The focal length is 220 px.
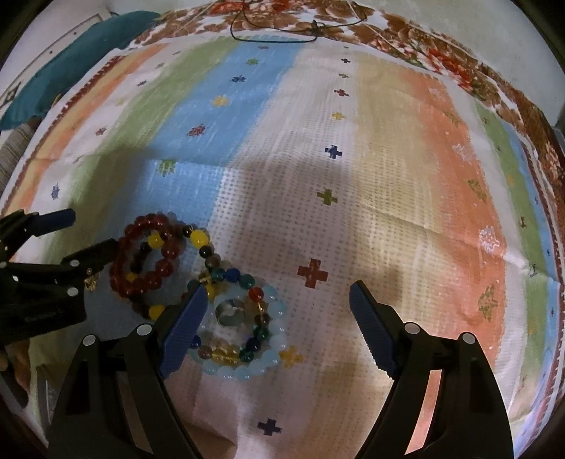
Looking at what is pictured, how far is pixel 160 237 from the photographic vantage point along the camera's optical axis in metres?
0.151

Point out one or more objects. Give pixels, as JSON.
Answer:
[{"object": "silver ring", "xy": [230, 313]}, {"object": "teal cushion", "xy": [71, 71]}]

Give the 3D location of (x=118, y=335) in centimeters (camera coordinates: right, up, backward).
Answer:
(-13.2, -8.5, -12.3)

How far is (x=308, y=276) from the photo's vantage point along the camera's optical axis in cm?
14.4

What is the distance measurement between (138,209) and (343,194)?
7.02 inches

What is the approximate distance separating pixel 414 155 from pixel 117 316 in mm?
321

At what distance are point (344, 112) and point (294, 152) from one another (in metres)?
0.092

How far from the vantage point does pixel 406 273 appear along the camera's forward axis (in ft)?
0.474

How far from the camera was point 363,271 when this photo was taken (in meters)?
0.145

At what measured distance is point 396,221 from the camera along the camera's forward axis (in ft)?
0.525

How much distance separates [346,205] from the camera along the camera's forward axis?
0.164 m

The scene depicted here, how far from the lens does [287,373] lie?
0.391 ft

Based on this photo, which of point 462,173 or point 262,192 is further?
point 462,173

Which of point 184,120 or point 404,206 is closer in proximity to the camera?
point 404,206

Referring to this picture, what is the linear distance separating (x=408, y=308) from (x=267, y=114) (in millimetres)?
225

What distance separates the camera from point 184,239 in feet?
0.505

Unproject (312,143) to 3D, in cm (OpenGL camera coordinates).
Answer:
(2.8, 8.2, -19.1)

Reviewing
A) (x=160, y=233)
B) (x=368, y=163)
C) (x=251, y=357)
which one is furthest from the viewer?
(x=368, y=163)
